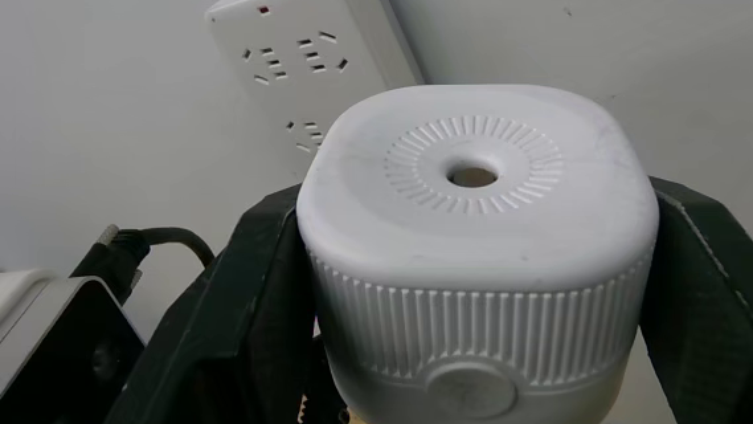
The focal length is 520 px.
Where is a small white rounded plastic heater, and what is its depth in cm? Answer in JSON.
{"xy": [478, 221], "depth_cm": 7.3}
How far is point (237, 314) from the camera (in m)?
0.060
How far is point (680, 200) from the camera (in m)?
0.078
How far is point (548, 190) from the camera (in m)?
0.079
